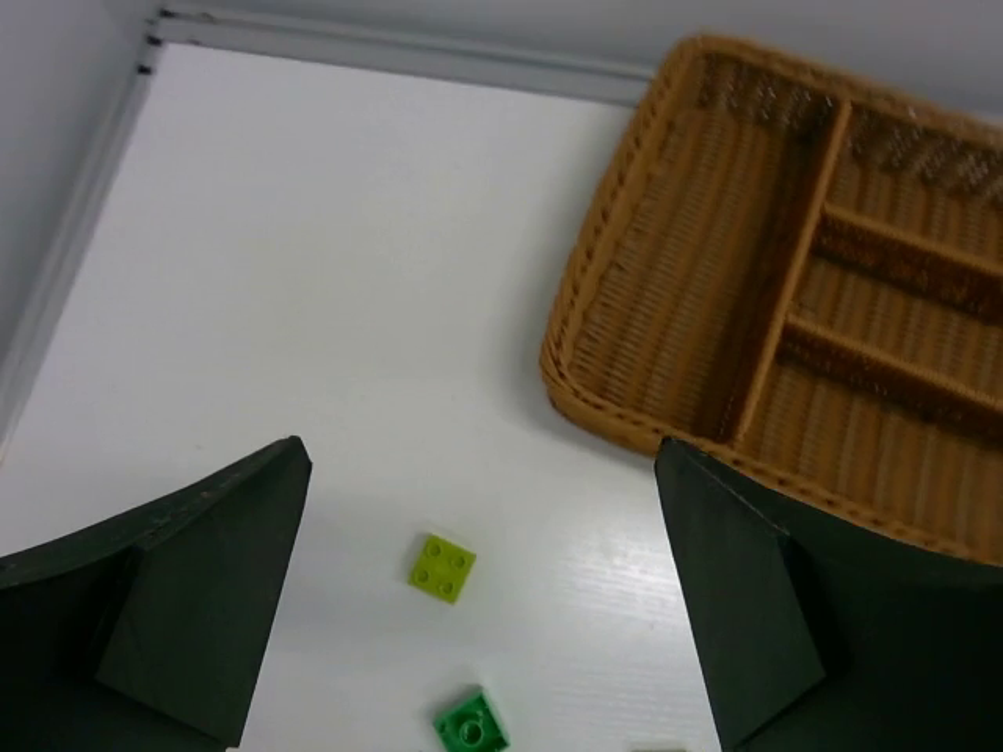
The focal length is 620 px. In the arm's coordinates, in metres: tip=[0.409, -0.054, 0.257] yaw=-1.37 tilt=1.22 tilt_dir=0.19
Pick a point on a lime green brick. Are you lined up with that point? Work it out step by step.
Lime green brick: at (444, 564)
Going straight down, the gripper lands at: (480, 541)
Error right in the picture ≈ -0.021 m
Error up in the picture ≈ -0.015 m
Picture right, in the arm's axes = (cos(yaw), sin(yaw)) = (cos(-1.37), sin(-1.37)) = (0.199, -0.980)
Picture up, in the arm's axes = (-sin(yaw), cos(yaw)) = (0.980, 0.199)
Move = error right * picture right + error up * picture up = -0.021 * (0.199, -0.980) + (-0.015) * (0.980, 0.199) = (-0.019, 0.018) m
Target = tip + move = (0.409, -0.054) + (-0.019, 0.018) = (0.390, -0.036) m
Distance to move = sqrt((-0.019)^2 + 0.018^2) = 0.026 m
Lined up (within 0.02 m)? 0.026 >= 0.02, so no
